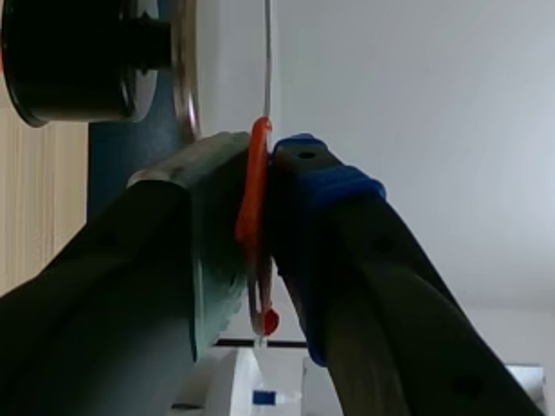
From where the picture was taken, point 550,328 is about 100 in away.
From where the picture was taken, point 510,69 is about 55 in away.
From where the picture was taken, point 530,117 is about 61 in away.
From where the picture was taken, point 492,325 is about 101 in away.
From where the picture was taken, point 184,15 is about 5 in away.
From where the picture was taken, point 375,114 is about 62 in away.
